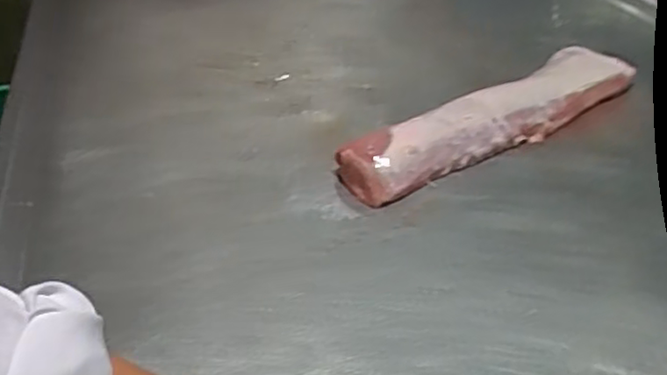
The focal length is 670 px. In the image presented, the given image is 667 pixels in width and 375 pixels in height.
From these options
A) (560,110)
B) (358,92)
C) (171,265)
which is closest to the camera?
(171,265)

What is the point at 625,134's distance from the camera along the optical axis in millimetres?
973

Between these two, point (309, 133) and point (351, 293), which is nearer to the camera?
point (351, 293)

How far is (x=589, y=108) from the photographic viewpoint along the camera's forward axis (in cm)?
96.7

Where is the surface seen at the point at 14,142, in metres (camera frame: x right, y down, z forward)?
(-0.445, -0.063, 0.936)

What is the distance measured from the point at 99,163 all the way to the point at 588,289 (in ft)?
2.048

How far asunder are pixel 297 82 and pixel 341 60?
12.6 centimetres

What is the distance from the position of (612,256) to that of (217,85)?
0.671 m

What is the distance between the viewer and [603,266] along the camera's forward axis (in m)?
0.693

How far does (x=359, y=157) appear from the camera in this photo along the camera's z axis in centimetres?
82.1

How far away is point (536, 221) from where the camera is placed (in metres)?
0.759

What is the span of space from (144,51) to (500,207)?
0.759 meters

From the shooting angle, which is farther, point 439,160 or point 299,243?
point 439,160

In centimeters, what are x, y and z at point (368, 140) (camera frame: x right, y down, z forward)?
(4.3, -5.8, 83.1)

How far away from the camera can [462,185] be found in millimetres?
825

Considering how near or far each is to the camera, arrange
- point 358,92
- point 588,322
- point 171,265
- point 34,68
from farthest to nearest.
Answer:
point 34,68, point 358,92, point 171,265, point 588,322

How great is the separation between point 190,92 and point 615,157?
65.2 centimetres

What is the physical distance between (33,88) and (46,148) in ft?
0.770

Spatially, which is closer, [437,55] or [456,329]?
[456,329]

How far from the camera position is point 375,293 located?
26.54 inches

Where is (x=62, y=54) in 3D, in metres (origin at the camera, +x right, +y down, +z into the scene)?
(-0.495, -0.243, 1.226)

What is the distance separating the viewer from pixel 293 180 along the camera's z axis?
0.843 m

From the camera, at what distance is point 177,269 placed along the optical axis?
2.326ft
